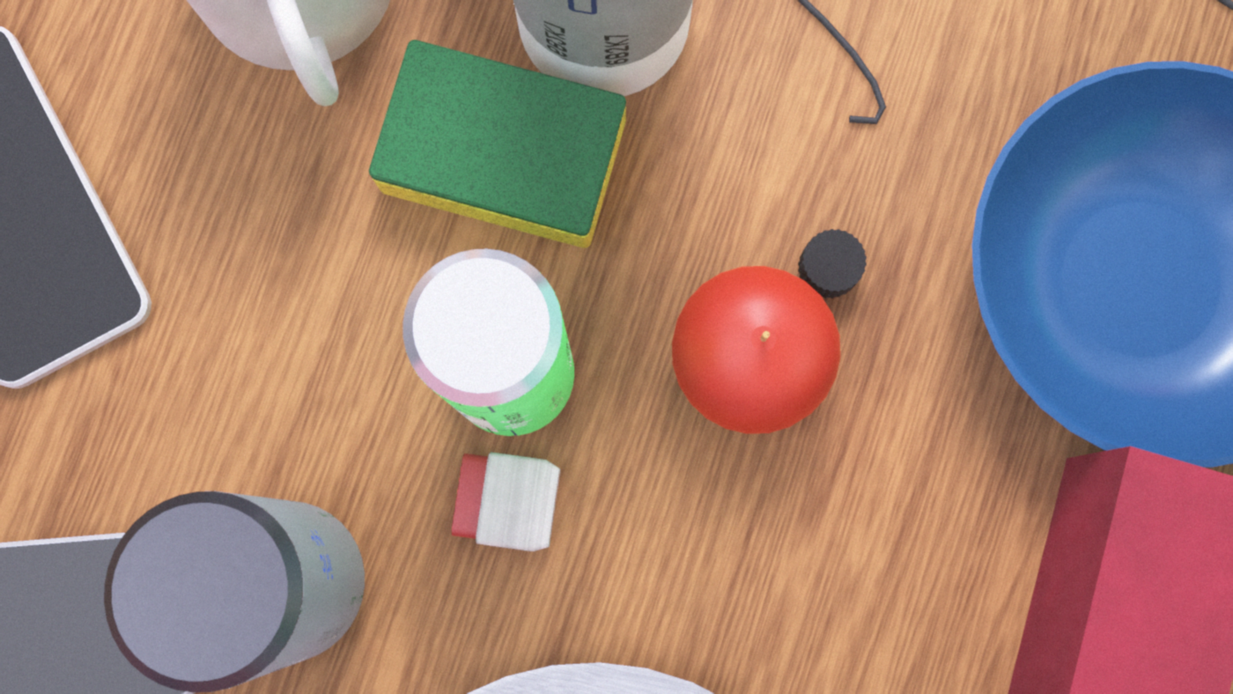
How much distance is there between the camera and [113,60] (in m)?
0.607

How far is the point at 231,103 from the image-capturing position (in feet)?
1.984

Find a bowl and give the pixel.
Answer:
(1119, 259)

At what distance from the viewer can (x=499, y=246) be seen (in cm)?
59.6

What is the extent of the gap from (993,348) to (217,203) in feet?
1.113

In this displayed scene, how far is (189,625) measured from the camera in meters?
0.453

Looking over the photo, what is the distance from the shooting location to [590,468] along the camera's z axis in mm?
582

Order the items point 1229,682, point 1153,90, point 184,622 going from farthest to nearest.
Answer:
point 1153,90
point 1229,682
point 184,622

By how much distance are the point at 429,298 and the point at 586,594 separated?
0.175 m

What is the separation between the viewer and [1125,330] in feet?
1.922

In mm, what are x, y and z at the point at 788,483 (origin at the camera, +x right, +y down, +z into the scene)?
(72, 58, 581)

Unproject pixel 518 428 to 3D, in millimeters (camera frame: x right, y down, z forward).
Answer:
(-39, 32, 549)

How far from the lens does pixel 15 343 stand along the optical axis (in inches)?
22.90

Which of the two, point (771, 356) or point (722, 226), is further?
point (722, 226)

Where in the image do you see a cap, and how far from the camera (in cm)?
[832,262], 57.7 cm

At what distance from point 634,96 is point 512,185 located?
0.076 meters

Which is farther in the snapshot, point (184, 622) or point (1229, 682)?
point (1229, 682)

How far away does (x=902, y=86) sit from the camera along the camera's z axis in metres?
0.605
